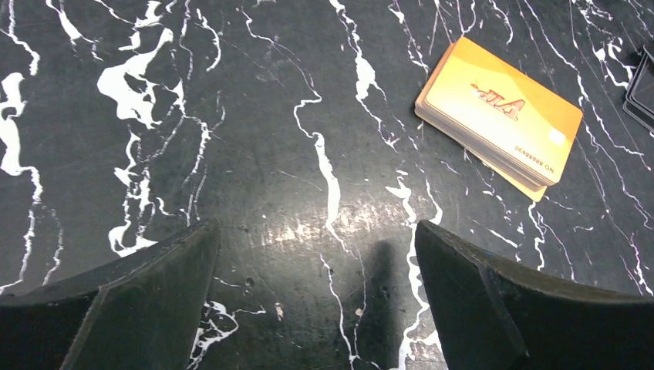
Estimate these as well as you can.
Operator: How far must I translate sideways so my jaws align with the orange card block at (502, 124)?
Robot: From here, 0.103 metres right.
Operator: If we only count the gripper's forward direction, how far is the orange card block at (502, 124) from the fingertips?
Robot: Looks like 0.063 metres.
